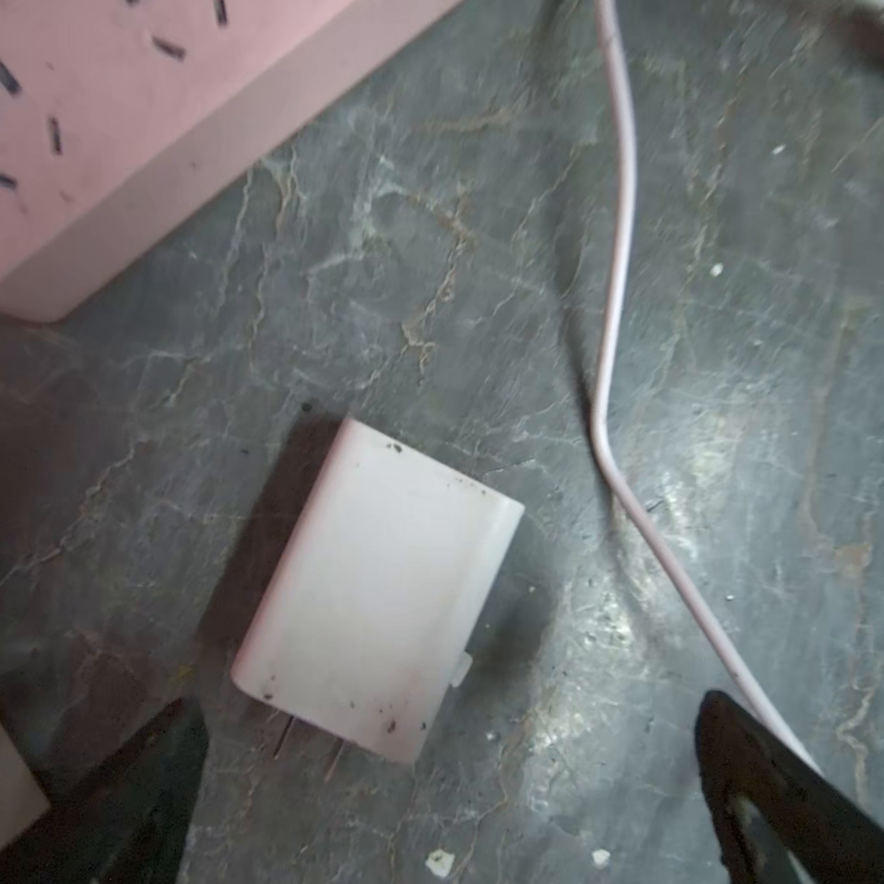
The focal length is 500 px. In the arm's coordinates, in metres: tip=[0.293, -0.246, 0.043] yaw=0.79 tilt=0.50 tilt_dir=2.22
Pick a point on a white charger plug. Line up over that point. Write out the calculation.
White charger plug: at (382, 589)
Spot straight below the gripper: (443, 681)
Error right in the image ~ -0.013 m
Error up in the image ~ 0.019 m
Image right, in the arm's axes = (cos(yaw), sin(yaw)) = (cos(0.79), sin(0.79)) = (0.704, 0.710)
Image up, in the arm's axes = (-sin(yaw), cos(yaw)) = (-0.710, 0.704)
Move = error right * image right + error up * image up = -0.013 * (0.704, 0.710) + 0.019 * (-0.710, 0.704) = (-0.023, 0.004) m
Target = tip + move = (0.293, -0.246) + (-0.023, 0.004) = (0.270, -0.242) m
Length of the move = sqrt((-0.023)**2 + 0.004**2) = 0.023 m
Lined up before the move (within 0.02 m)? 0.023 >= 0.02, so no
